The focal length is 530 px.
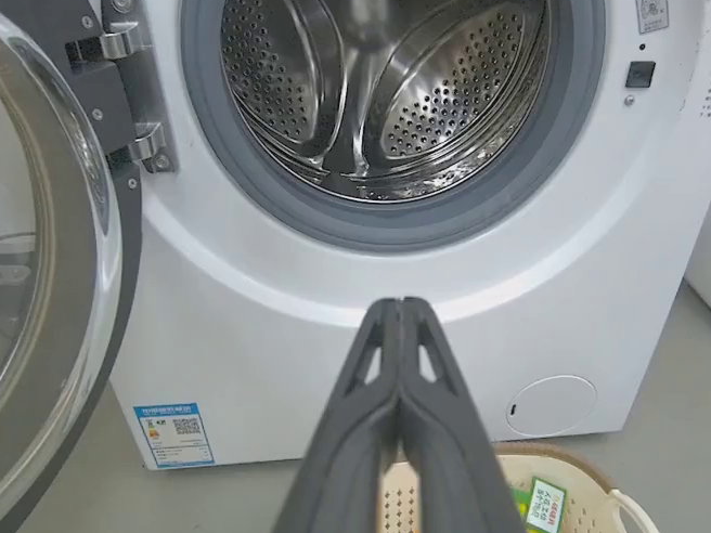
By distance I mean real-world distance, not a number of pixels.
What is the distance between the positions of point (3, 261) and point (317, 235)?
0.251m

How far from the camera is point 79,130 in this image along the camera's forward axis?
26.6 cm

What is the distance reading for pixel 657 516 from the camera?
1.934 feet

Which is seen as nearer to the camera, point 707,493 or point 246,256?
point 246,256

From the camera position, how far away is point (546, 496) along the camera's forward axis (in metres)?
0.498

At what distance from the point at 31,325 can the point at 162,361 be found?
0.223m

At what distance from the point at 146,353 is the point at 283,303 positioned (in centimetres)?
15.1

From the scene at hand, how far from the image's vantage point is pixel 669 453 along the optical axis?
26.09 inches

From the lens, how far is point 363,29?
761mm

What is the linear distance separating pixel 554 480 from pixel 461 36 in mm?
597

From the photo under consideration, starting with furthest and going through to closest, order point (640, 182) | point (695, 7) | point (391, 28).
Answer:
point (391, 28), point (640, 182), point (695, 7)

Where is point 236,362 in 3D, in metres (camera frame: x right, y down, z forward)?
(-0.124, 0.101, 0.567)

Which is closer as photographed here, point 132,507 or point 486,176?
point 486,176

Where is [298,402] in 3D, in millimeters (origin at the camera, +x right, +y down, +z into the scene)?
(-65, 155, 603)

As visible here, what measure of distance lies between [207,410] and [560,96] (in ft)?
1.599

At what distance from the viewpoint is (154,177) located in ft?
1.560

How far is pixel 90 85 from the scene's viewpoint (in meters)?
0.371

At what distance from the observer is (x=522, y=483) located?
20.18 inches

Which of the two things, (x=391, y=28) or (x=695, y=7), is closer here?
(x=695, y=7)

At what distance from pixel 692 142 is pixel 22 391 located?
0.544 m

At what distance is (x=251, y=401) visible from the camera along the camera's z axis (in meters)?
0.599

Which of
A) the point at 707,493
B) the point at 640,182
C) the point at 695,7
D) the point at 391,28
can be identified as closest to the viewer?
the point at 695,7

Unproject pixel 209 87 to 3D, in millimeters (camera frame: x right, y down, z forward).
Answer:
(-116, -142, 437)
